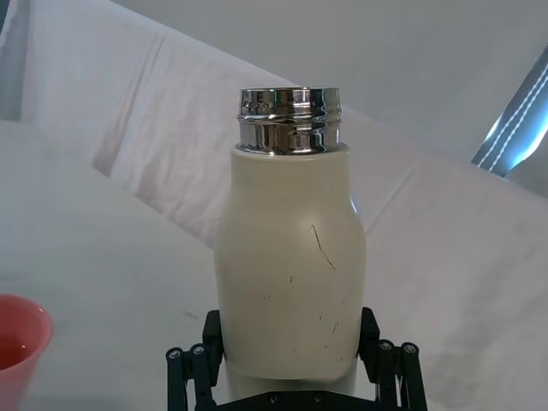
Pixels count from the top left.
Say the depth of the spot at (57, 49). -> about 0.775 metres
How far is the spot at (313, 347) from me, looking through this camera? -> about 0.134 metres
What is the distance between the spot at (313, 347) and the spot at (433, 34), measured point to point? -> about 0.776 metres
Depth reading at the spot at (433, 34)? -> about 0.702 metres
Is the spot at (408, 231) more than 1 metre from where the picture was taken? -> no
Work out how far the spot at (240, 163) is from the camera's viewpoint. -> about 0.122 metres
